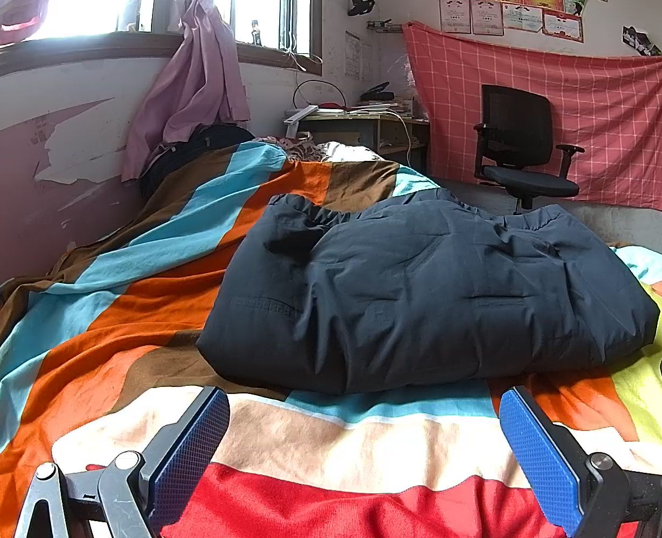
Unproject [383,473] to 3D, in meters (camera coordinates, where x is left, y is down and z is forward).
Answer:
(-0.036, 0.149, 0.208)

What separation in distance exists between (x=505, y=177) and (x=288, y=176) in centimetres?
112.0

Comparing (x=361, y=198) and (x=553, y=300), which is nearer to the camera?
(x=553, y=300)

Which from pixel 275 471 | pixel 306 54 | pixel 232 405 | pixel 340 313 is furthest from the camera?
pixel 306 54

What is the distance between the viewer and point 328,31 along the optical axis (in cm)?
132.0

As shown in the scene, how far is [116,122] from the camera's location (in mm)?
608

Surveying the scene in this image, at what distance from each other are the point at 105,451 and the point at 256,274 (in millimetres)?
208

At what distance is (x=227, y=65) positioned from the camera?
0.786 metres

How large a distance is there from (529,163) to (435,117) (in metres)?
0.633

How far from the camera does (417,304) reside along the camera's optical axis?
27.9 cm

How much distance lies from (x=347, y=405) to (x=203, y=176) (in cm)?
58.0

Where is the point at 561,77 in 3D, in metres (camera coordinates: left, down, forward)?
(-1.312, -1.173, 1.367)

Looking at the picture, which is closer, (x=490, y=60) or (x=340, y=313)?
(x=340, y=313)

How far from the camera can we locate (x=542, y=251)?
347 millimetres

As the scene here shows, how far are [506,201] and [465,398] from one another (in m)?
1.924

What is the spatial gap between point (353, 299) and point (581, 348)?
0.238m

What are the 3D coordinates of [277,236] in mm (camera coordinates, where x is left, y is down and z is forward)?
(56, -35, 344)

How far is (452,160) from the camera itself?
1.893 metres

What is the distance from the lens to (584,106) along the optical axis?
1369mm

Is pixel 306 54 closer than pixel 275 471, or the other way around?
pixel 275 471

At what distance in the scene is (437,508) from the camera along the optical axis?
168mm

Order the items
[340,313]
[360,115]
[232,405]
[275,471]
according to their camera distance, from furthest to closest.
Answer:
1. [360,115]
2. [340,313]
3. [232,405]
4. [275,471]

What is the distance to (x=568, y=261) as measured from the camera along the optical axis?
35.8 cm
